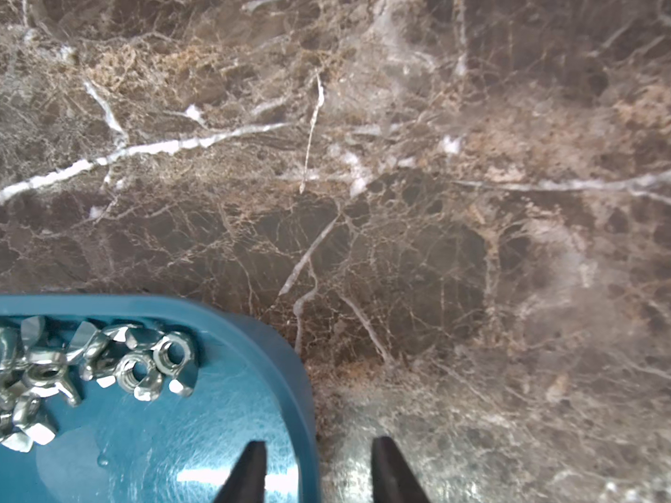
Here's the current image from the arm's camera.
Q: How far is the wing nuts @ (27, 377) from the end of the gripper fingers?
A: approx. 6.2 inches
